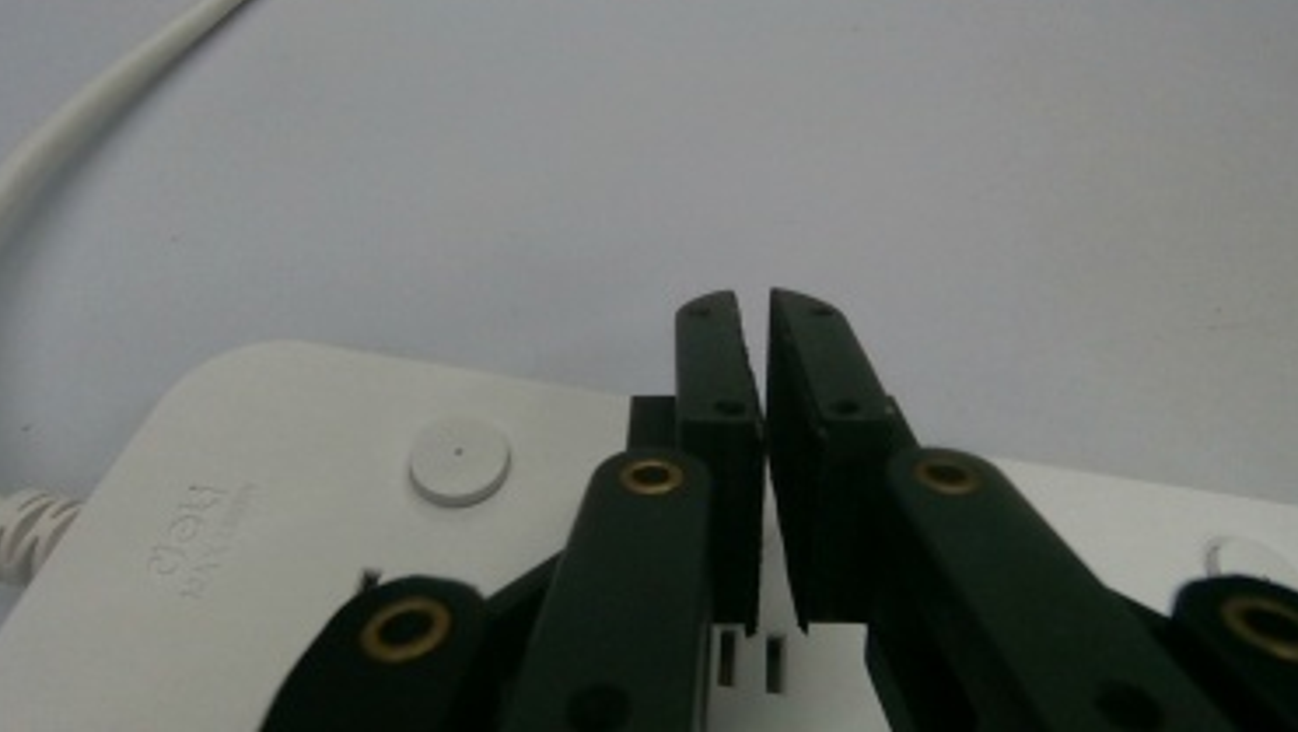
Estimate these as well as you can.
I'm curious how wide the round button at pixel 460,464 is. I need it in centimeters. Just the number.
1.4

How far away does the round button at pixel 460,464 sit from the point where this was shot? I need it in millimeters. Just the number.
111

